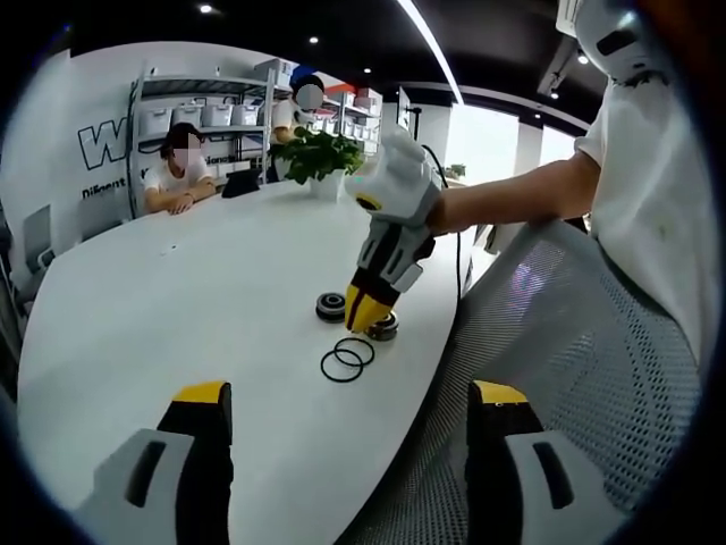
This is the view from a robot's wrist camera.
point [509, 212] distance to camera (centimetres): 25
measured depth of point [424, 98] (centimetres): 453
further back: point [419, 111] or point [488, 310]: point [419, 111]
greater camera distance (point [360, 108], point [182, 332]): point [360, 108]
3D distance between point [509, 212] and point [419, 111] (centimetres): 218
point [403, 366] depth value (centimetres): 24
